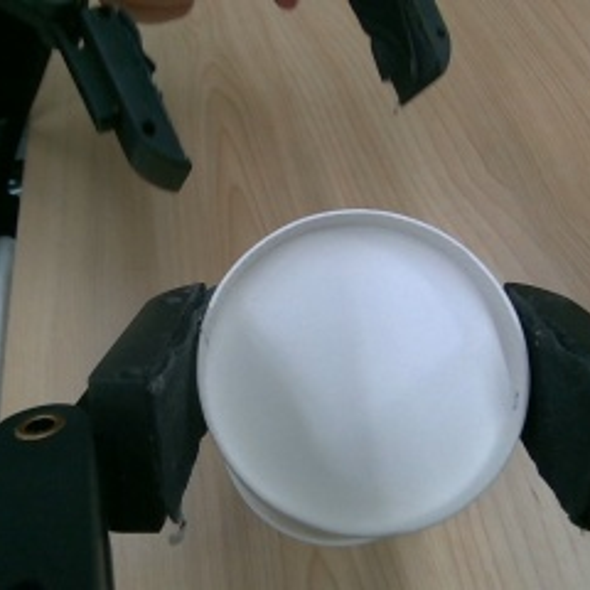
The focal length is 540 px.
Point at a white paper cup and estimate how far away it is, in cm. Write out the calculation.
Location: (365, 367)
Opposite edges: (295, 225), (431, 522)
Size in pixels = sqrt((431 - 295)^2 + (522 - 225)^2) = 327 px
True size ≈ 5.2 cm
Depth = focal length * true size / size in pixels = 540 * 5.2 / 327 = 8.6 cm
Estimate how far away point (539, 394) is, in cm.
8.5
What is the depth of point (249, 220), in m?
0.271
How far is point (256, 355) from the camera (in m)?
0.088
